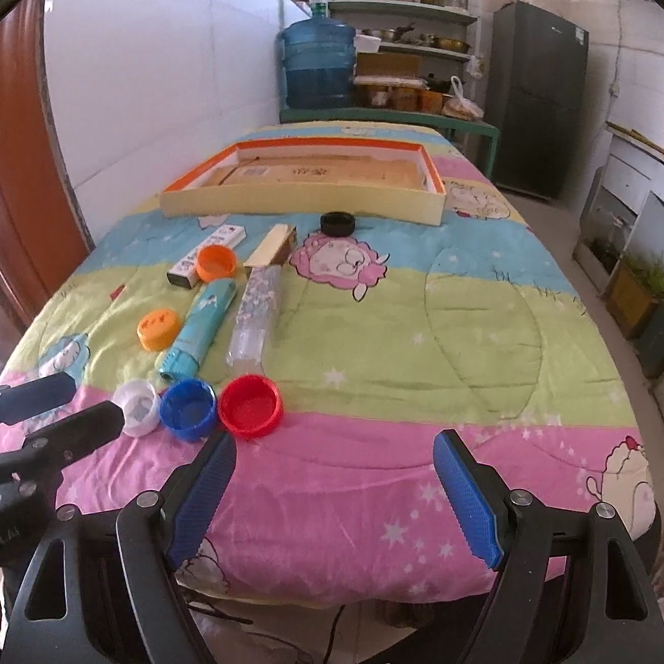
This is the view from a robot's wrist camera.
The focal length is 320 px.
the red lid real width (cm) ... 3.1
